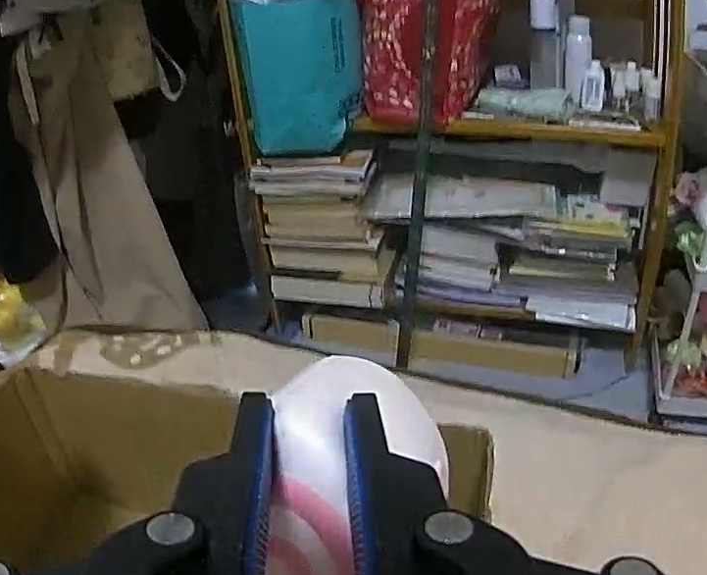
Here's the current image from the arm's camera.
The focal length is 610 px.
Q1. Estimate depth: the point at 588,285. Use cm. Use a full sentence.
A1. From the lens, the point at 588,285 is about 97.3 cm away.

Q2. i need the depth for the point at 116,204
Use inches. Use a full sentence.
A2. The point at 116,204 lies at roughly 38.1 in from the camera.

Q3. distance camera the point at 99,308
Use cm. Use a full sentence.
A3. Seen from the camera, the point at 99,308 lies at a depth of 107.5 cm.

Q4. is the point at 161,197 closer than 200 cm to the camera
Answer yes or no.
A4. Yes.

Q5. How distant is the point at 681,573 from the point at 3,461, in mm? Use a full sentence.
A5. The 3D distance between the point at 3,461 and the point at 681,573 comes to 371 mm.

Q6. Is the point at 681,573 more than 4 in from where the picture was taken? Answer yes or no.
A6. Yes.

